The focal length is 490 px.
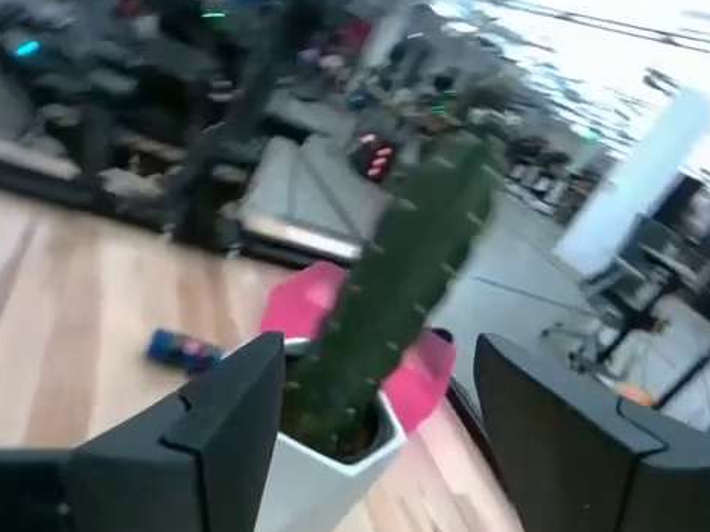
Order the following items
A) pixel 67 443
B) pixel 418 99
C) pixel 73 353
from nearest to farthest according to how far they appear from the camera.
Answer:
pixel 67 443
pixel 73 353
pixel 418 99

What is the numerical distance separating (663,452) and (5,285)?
1.985ft

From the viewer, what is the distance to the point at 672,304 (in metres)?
3.360

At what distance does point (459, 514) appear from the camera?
21.82 inches

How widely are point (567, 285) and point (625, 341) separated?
1.665 metres

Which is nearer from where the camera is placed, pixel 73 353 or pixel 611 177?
pixel 73 353

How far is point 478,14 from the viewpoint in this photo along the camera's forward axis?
17.995ft

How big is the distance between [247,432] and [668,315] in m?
3.930

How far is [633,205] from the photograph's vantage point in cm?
493.8

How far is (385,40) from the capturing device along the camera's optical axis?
566.2cm

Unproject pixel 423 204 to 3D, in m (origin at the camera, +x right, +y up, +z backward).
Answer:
(0.042, 0.038, -0.307)

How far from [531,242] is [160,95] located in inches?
223.14

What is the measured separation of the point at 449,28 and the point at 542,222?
7.901 feet

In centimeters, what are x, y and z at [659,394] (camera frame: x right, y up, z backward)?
(199.0, -84.2, -329.9)

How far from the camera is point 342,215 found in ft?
13.593

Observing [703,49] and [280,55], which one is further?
[703,49]

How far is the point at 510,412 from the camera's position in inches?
3.48

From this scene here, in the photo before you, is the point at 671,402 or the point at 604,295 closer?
the point at 671,402

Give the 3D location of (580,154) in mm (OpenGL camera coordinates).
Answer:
(2325, 1157, -5202)

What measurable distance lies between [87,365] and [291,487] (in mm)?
263

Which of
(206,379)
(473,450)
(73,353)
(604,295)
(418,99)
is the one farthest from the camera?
(418,99)

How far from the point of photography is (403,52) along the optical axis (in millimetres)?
5601

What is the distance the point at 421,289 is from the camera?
0.316 meters
